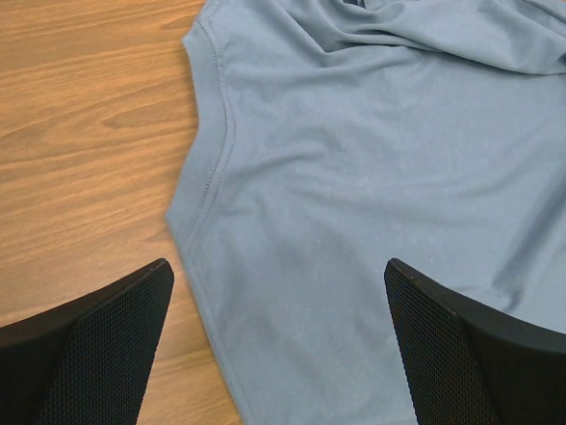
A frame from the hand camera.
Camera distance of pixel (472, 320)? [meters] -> Roughly 0.083m
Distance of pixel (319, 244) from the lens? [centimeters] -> Roughly 28.9cm
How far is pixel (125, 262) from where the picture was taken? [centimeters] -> Roughly 26.9cm
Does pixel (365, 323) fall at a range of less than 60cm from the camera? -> Yes
